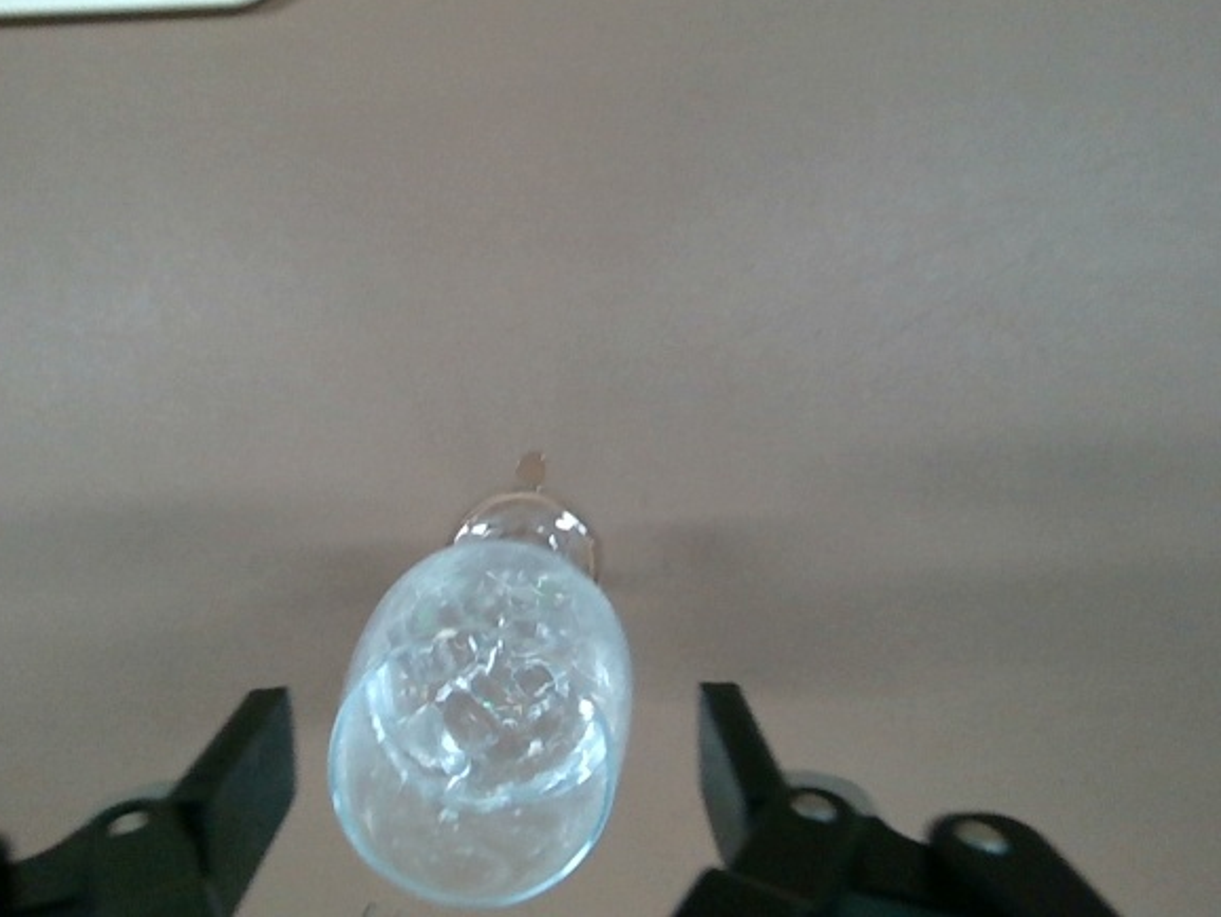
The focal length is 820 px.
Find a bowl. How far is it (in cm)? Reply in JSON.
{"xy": [484, 751], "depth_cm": 18.2}
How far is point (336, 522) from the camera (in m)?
0.373
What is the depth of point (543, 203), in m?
0.364
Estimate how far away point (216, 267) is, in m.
0.369
